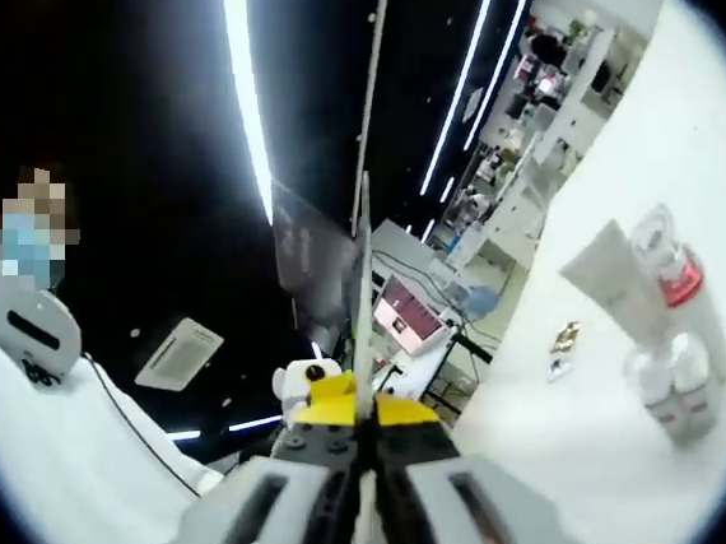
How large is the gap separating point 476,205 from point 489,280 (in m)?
1.830

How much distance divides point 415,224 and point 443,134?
206.9cm

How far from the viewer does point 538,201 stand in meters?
2.026

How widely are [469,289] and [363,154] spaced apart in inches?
93.66

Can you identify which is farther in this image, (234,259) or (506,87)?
(506,87)

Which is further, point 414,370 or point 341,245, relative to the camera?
point 414,370

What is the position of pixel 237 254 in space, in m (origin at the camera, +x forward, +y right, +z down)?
(2.698, -1.373, -0.199)

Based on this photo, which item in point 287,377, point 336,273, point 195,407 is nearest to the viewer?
point 287,377

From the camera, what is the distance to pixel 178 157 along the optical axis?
1.528 m

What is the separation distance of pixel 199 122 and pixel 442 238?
5054 mm

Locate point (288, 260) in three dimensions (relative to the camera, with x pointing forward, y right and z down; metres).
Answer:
(0.955, -0.273, -0.043)

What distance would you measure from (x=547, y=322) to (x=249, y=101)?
6.225ft

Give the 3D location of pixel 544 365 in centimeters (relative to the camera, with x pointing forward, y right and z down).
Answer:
(37.6, 32.4, 16.6)

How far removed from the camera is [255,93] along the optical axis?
135.2 cm

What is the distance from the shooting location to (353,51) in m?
2.043

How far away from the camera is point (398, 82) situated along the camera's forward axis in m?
2.930

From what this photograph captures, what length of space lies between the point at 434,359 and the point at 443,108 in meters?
4.935

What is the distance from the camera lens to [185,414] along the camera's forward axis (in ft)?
11.265

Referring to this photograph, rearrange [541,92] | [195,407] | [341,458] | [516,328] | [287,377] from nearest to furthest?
[341,458] < [287,377] < [516,328] < [541,92] < [195,407]

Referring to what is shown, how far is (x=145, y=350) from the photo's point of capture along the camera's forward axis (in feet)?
6.173

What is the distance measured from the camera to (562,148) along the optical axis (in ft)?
10.262

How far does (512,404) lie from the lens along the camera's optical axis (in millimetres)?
386

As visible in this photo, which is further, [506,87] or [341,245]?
[506,87]
